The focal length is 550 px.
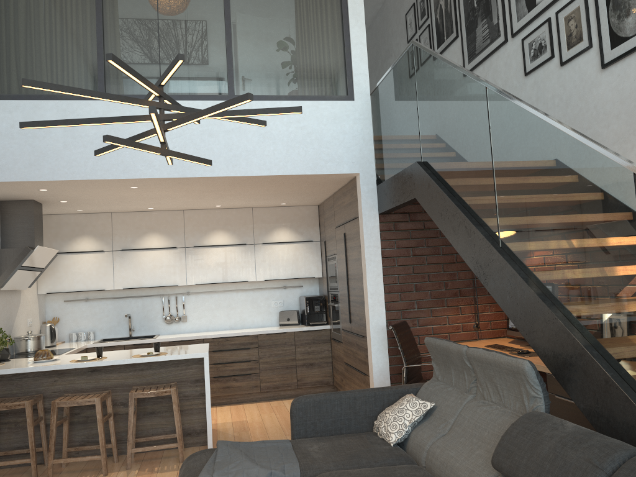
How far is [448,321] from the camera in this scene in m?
5.25

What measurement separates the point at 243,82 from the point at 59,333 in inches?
158

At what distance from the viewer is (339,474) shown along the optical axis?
283 cm

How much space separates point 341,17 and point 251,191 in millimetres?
1964

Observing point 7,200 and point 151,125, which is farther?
point 7,200

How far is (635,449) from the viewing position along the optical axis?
1927 mm

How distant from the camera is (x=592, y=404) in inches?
92.2

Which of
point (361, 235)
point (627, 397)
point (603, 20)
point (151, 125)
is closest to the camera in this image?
point (627, 397)

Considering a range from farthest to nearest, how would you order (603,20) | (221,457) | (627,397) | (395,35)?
(395,35) > (603,20) > (221,457) > (627,397)

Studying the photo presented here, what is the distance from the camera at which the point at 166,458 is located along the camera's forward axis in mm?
4636

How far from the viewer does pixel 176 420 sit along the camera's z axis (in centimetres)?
453

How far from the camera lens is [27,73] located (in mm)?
4768

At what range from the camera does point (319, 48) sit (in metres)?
5.29

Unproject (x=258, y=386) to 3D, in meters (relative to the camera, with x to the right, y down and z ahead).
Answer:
(-0.72, 1.78, 6.63)

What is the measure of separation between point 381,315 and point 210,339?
2.42 metres

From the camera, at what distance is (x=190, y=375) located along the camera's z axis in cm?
498

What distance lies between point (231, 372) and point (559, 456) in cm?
496

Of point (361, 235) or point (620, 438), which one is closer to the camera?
point (620, 438)

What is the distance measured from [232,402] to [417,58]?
14.7 feet

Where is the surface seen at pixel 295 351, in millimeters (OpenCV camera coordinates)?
(-270, 1390, 6755)

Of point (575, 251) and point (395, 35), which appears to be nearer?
point (575, 251)

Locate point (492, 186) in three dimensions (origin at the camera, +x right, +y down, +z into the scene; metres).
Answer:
(1.01, -0.30, 3.17)

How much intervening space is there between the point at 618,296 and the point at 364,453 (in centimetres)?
167
